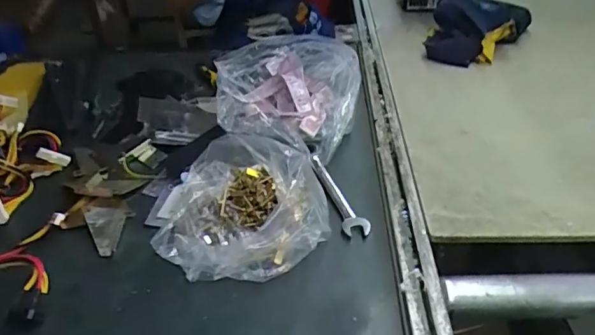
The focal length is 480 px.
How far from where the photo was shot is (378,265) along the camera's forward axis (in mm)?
533

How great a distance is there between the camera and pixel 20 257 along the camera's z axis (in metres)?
0.521

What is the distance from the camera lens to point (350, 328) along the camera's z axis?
1.541 feet

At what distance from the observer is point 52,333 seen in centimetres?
48.0

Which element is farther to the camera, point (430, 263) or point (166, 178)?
point (166, 178)

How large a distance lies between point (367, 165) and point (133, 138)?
35.8 cm

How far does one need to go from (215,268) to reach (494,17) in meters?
0.751

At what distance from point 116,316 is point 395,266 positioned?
0.995 feet

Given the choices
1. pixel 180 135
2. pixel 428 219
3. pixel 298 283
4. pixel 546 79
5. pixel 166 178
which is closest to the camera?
pixel 298 283

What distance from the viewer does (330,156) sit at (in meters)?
0.696

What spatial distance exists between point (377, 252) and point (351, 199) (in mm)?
104

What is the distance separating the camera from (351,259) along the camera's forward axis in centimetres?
54.7

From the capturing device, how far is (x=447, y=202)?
621mm

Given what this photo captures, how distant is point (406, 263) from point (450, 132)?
262mm

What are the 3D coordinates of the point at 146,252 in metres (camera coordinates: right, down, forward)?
(-0.178, 0.100, 0.566)

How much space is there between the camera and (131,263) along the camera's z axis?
0.559 metres

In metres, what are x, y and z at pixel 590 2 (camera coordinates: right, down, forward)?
(0.687, -0.386, 1.126)

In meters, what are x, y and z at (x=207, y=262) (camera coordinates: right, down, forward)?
(-0.096, 0.102, 0.513)

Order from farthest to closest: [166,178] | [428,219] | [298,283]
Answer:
[166,178] > [428,219] > [298,283]

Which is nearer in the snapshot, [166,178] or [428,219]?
[428,219]

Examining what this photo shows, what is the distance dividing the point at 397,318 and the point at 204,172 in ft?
0.999

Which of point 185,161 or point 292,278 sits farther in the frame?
point 185,161

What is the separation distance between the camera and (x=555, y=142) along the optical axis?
2.256 ft
